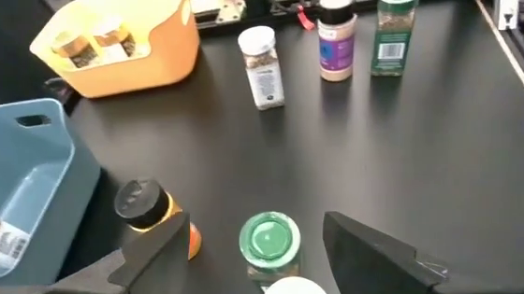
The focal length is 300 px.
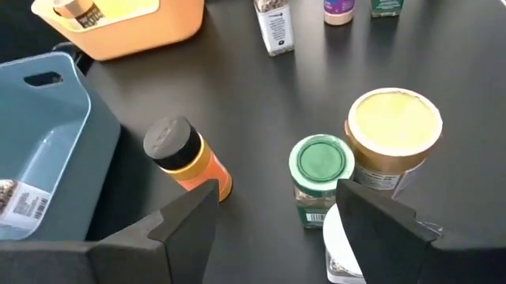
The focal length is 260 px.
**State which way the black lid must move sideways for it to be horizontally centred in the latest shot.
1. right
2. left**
1.

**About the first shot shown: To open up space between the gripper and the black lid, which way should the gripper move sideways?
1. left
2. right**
2.

